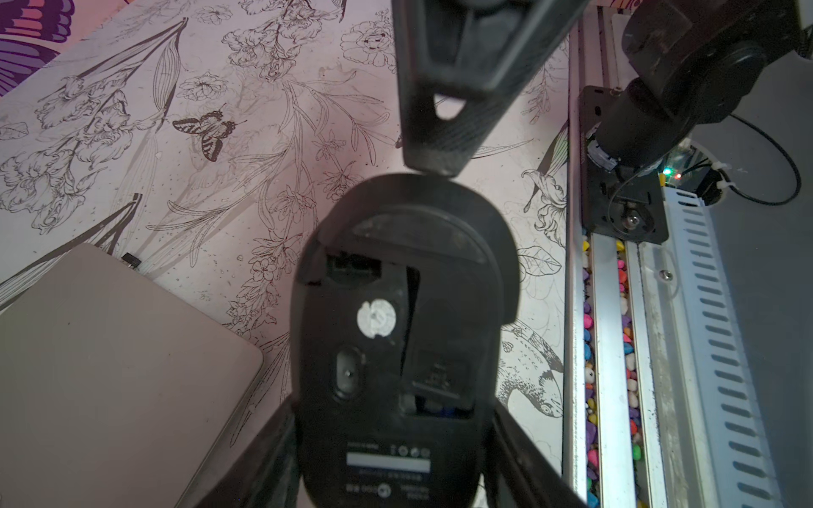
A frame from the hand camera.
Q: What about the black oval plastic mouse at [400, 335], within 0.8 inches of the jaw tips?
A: no
